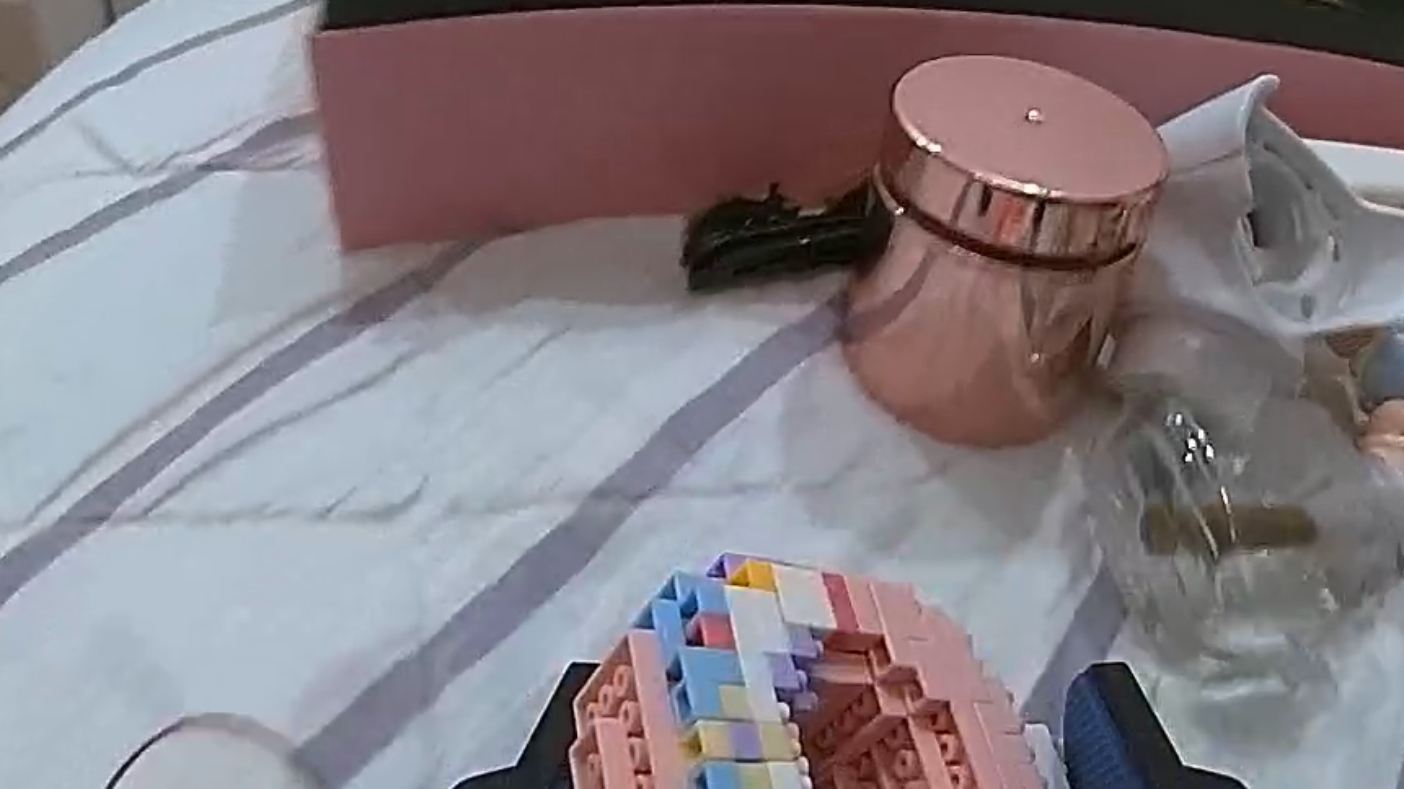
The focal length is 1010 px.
Input: Which vertical rule-of-thirds line is the rose-gold jar farther from: left or right?
Output: left
Input: Should the camera pan right to bring the rose-gold jar to the centre of the shot?
Output: yes
